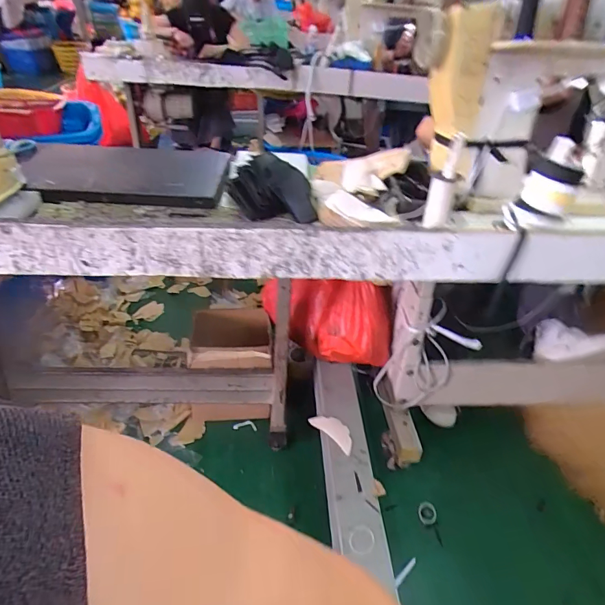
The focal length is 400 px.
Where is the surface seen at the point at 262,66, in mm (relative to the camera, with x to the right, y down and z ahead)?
(-192, -1138, 1935)

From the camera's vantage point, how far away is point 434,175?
0.781 metres

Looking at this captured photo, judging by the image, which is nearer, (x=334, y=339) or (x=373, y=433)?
(x=334, y=339)

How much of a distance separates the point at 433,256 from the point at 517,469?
0.953 metres

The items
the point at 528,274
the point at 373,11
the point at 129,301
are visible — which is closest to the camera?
the point at 528,274

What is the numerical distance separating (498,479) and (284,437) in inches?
27.82

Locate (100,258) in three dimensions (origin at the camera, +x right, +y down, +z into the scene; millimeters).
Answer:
(-366, -80, 727)

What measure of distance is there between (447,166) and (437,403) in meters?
0.782

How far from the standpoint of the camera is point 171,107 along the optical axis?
2.050 m

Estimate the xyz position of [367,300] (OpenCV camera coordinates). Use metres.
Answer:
(0.190, -0.005, 1.169)

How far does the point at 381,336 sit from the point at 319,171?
1.710ft

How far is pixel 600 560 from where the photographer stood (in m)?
1.093

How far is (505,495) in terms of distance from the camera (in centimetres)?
125.9

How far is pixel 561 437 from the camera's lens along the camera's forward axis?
1.301 m

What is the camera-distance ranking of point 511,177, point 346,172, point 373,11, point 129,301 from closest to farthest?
point 511,177 → point 346,172 → point 129,301 → point 373,11

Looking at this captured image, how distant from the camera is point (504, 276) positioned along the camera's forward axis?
2.600 ft

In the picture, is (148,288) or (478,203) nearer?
(478,203)

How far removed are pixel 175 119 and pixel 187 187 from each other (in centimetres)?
140.1

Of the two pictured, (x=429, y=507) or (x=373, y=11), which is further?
(x=373, y=11)

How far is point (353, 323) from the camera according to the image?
1177 mm

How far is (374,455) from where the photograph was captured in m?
1.308

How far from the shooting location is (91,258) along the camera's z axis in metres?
0.727

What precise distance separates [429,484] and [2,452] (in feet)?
4.375
